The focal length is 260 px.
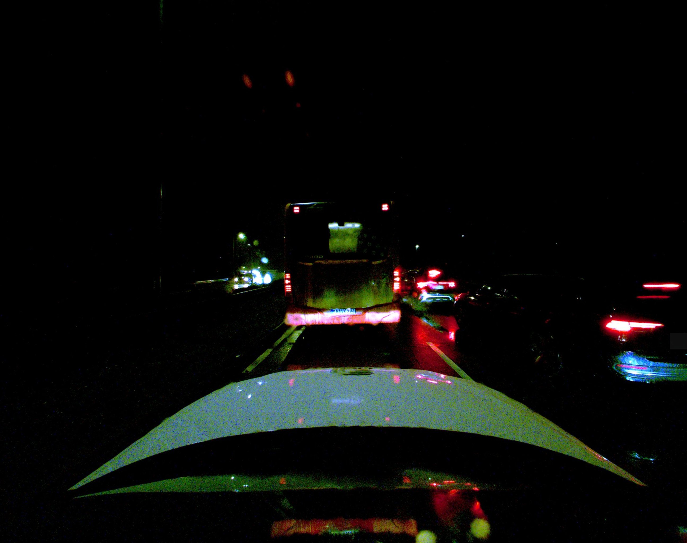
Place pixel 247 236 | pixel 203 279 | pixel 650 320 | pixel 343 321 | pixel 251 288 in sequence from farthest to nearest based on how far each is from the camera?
pixel 247 236, pixel 203 279, pixel 251 288, pixel 343 321, pixel 650 320

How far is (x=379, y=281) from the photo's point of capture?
5.49 meters

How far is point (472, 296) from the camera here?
5940 mm

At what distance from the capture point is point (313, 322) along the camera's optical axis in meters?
5.48

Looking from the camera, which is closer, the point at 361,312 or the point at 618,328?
the point at 618,328

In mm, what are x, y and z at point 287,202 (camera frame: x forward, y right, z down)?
(5438, -1289, -1402)

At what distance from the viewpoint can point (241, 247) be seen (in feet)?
176

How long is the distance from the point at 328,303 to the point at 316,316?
0.36 metres

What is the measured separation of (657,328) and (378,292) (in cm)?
382

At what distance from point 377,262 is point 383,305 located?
903 mm

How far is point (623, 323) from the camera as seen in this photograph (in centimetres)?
284

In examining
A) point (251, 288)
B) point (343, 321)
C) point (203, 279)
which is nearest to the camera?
point (343, 321)

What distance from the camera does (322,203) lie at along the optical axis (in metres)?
5.48

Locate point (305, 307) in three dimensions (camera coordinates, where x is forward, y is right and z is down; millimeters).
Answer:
(5457, -910, 787)

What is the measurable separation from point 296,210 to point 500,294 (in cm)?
447

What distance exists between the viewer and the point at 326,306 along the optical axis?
18.0 ft

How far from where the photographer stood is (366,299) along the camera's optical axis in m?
5.47

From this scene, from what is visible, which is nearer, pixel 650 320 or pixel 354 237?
pixel 650 320

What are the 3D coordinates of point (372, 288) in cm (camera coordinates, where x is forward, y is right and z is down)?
(550, 51, 39)

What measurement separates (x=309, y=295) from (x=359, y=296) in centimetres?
107

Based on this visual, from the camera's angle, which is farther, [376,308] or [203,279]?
[203,279]

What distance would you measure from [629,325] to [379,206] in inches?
161

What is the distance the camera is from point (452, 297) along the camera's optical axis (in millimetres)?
9997
